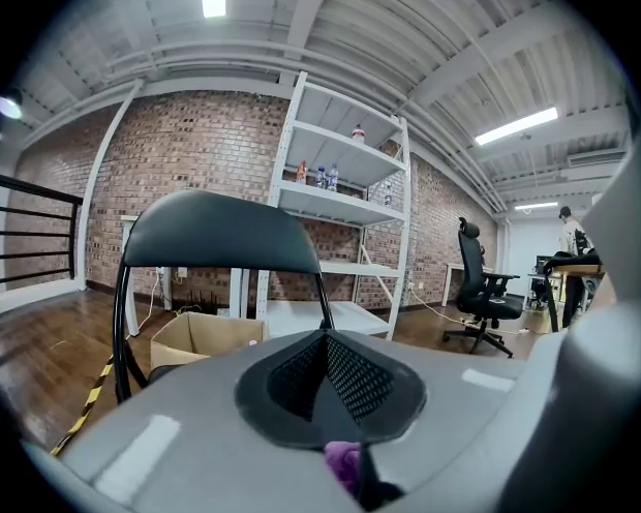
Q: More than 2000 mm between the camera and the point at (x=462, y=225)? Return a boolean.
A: False
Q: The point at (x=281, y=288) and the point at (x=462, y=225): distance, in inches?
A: 72.2
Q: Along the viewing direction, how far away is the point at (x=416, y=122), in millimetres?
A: 1521
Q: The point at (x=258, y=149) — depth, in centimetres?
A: 126.6
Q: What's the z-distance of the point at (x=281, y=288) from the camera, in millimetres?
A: 1404
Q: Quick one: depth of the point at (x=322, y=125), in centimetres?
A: 120.3
